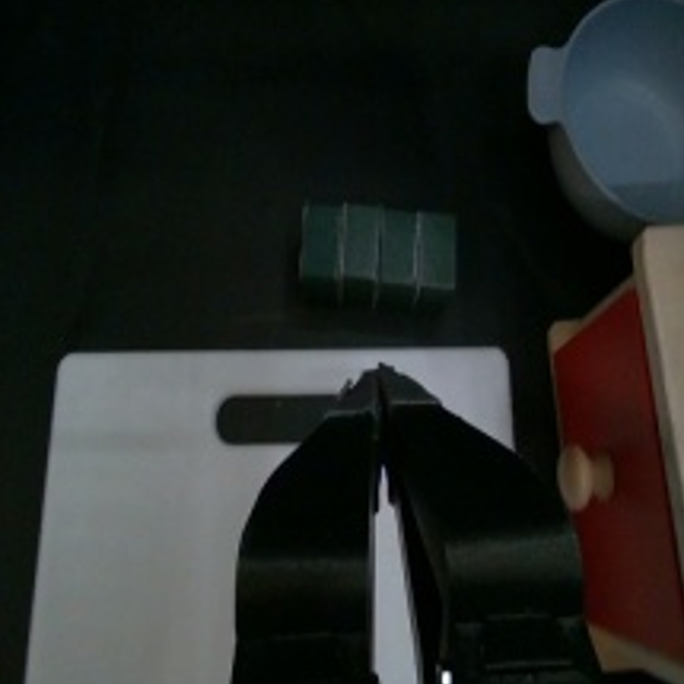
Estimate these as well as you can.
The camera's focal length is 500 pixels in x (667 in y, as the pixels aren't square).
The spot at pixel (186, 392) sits 31 centimeters from the camera.
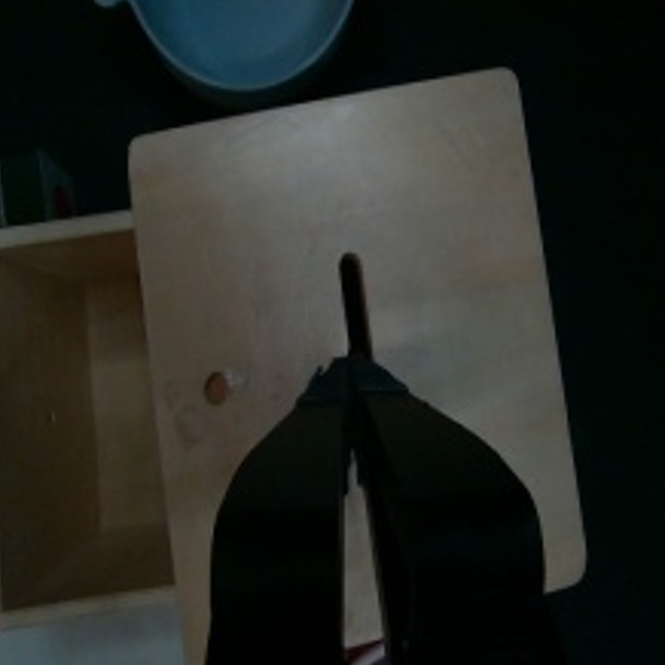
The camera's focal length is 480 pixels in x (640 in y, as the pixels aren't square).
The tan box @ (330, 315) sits 18 centimeters from the camera.
